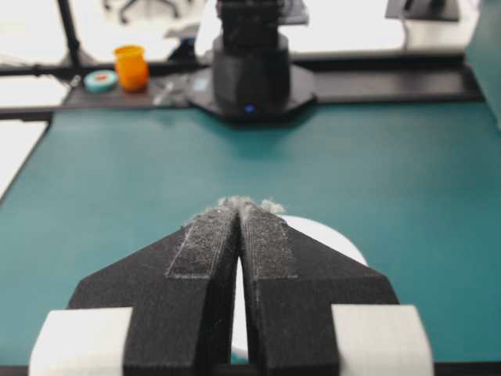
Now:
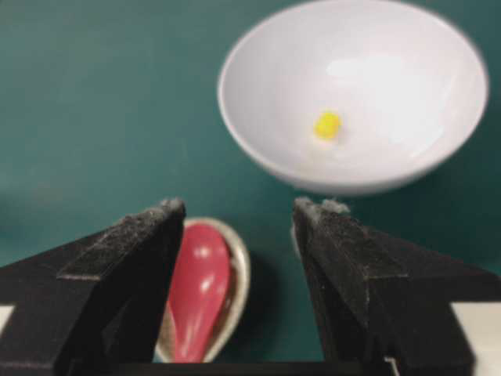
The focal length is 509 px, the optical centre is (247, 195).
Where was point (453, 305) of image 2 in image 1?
on the gripper
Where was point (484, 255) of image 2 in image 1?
out of view
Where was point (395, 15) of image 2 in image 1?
[317, 229]
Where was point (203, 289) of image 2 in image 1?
out of view
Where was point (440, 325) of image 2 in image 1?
on the gripper
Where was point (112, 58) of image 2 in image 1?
[101, 240]
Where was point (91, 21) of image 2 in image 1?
[86, 209]
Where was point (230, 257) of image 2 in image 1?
out of view
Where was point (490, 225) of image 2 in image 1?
out of view
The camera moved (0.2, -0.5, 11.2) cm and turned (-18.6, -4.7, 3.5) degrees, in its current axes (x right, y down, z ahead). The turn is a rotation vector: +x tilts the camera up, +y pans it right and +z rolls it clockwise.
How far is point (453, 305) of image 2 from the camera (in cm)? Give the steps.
In image 1: it moves with the camera, so can't triangulate
Estimated depth ≈ 8.1 cm
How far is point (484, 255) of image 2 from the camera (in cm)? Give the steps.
In image 1: out of view, so can't triangulate
Estimated depth ≈ 29.6 cm
